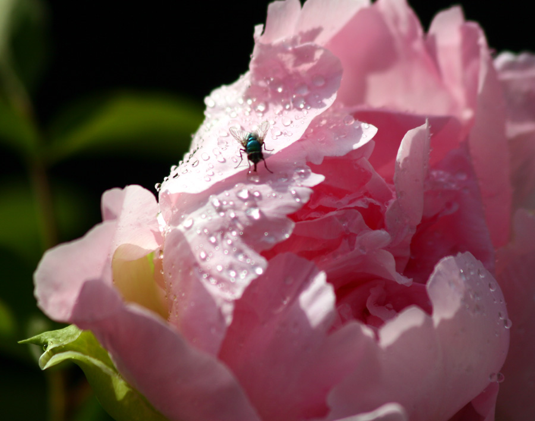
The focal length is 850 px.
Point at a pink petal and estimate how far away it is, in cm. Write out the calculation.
Location: (249, 198)
Edges: (178, 326), (316, 46)
Size in pixels = sqrt((316 - 178)^2 + (326 - 46)^2) = 312 px
True size: about 6.2 cm
Depth = focal length * true size / size in pixels = 850 * 6.2 / 312 = 16.9 cm
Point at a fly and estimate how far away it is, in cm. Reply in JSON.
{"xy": [252, 144], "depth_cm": 16.9}
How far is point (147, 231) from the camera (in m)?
0.169
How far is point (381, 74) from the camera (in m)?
0.222
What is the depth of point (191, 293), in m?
0.159
